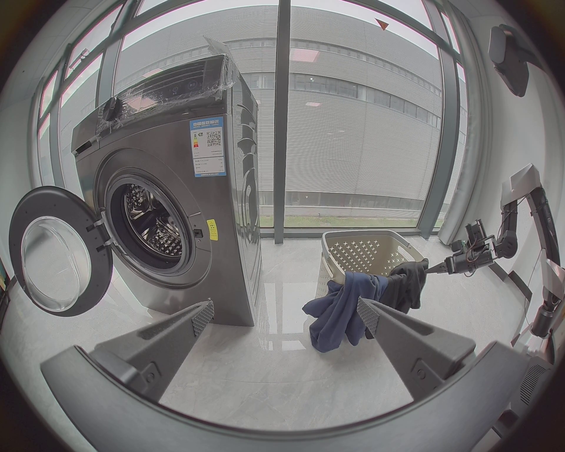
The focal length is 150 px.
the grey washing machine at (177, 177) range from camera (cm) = 27.8
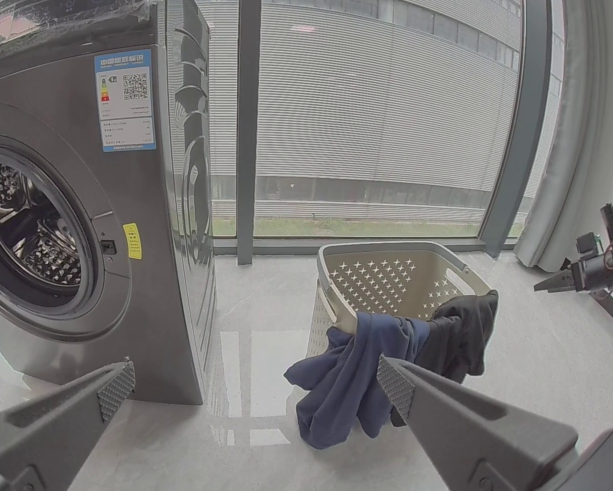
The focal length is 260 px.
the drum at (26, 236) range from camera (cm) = 43.0
